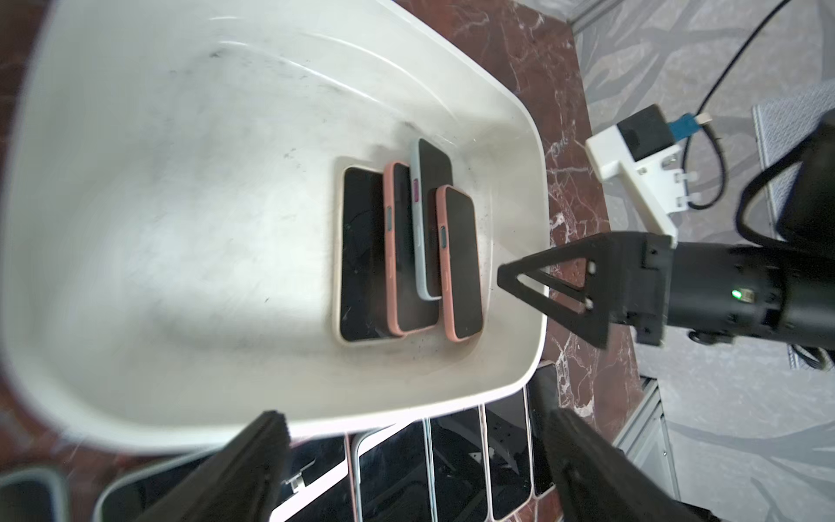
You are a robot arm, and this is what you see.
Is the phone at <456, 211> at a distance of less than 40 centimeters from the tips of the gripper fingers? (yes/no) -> Yes
